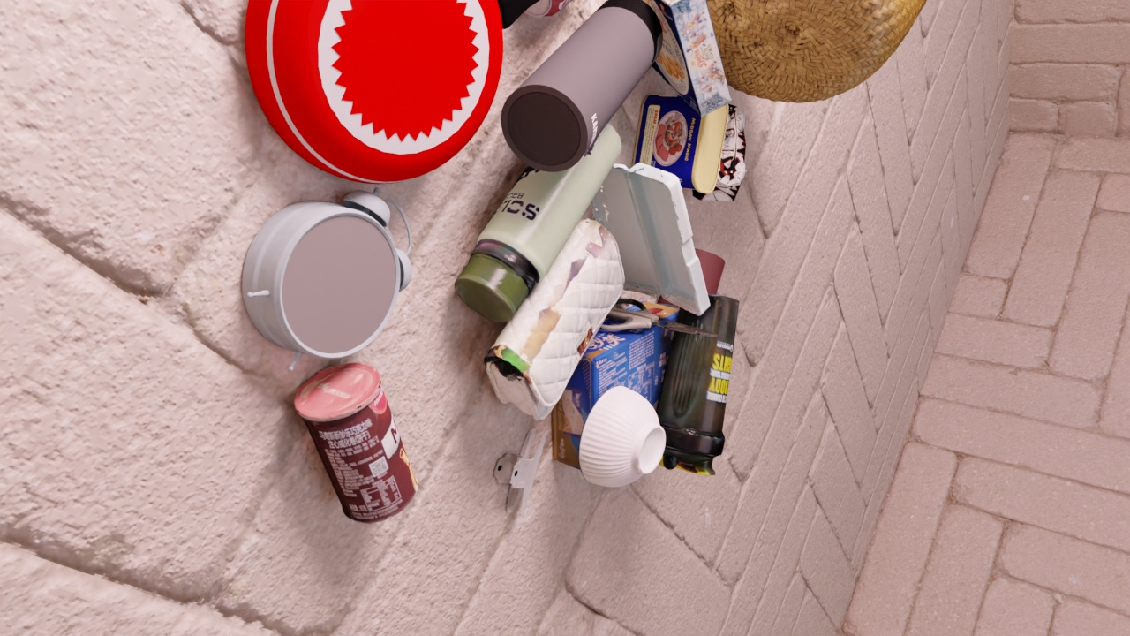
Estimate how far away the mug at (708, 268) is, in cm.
113.2
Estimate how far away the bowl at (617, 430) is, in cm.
92.9
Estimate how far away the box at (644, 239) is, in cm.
93.4
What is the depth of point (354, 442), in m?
0.648
